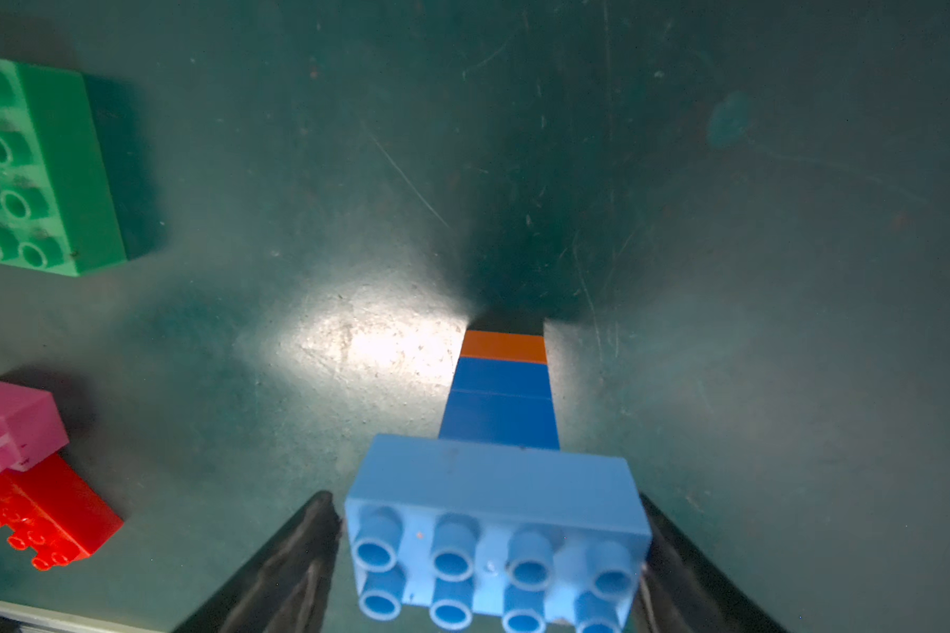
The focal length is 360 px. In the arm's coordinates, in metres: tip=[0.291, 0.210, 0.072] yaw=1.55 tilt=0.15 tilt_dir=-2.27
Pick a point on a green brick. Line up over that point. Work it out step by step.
Green brick: at (60, 214)
Spot straight below the gripper: (469, 513)
Gap right in the picture ≈ -0.148 m
Gap up in the picture ≈ 0.066 m
Picture right, in the arm's axes = (cos(yaw), sin(yaw)) = (cos(1.55), sin(1.55)) = (0.021, 1.000)
Picture up, in the arm's axes = (-sin(yaw), cos(yaw)) = (-1.000, 0.021)
Move = gap right · picture right + gap up · picture up = -0.148 · (0.021, 1.000) + 0.066 · (-1.000, 0.021) = (-0.069, -0.147) m
Target = tip + move = (0.291, 0.210) + (-0.069, -0.147) = (0.222, 0.063) m
Distance to move = √((-0.069)² + (-0.147)²) = 0.162 m
Lined up before moving (within 0.02 m)? 0.162 ≥ 0.02, so no
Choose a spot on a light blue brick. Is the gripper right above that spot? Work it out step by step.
Light blue brick: at (521, 499)
Spot straight below the gripper: (469, 513)
Gap right in the picture ≈ 0.013 m
Gap up in the picture ≈ 0.019 m
Picture right, in the arm's axes = (cos(yaw), sin(yaw)) = (cos(1.55), sin(1.55)) = (0.021, 1.000)
Picture up, in the arm's axes = (-sin(yaw), cos(yaw)) = (-1.000, 0.021)
Move = gap right · picture right + gap up · picture up = 0.013 · (0.021, 1.000) + 0.019 · (-1.000, 0.021) = (-0.019, 0.013) m
Target = tip + move = (0.291, 0.210) + (-0.019, 0.013) = (0.272, 0.223) m
Distance to move = √((-0.019)² + 0.013²) = 0.023 m
Lined up (within 0.02 m)? 0.023 ≥ 0.02, so no
